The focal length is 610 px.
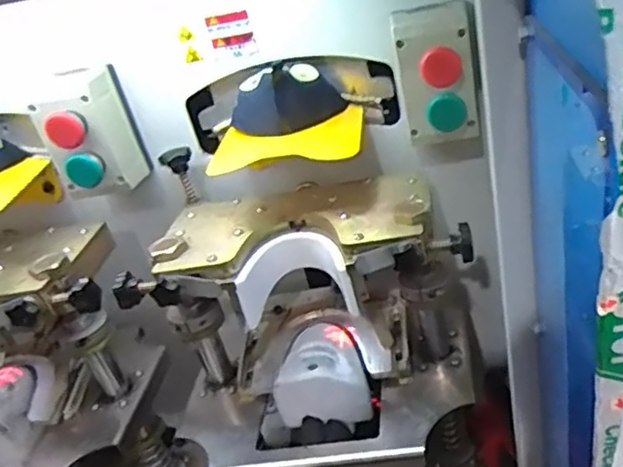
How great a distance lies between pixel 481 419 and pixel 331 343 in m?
0.22

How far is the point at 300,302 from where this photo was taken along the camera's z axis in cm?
71.8

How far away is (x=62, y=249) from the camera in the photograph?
678 mm

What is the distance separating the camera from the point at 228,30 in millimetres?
651

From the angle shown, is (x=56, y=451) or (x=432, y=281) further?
(x=56, y=451)

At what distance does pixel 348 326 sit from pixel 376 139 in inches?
8.51

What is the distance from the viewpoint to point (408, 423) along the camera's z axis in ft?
1.91

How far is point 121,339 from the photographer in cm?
83.8

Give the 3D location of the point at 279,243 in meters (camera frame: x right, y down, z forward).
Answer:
(-0.031, 0.010, 0.635)

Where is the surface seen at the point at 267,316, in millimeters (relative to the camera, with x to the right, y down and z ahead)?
(-49, 95, 712)

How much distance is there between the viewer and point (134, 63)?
690 mm

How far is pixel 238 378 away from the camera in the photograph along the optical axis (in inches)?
26.86

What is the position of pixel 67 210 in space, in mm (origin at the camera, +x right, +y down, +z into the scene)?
(-285, -27, 763)

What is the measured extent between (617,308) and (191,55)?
0.54m

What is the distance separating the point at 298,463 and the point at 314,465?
16mm

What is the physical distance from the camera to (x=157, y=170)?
0.74m

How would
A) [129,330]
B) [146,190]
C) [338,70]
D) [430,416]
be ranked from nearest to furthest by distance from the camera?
[430,416] → [338,70] → [146,190] → [129,330]

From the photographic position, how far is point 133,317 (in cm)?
84.1

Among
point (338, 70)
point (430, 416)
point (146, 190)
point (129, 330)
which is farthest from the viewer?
point (129, 330)

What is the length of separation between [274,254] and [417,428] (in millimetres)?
222

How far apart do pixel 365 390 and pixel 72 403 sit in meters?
0.35

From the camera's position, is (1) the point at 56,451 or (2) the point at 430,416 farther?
(1) the point at 56,451
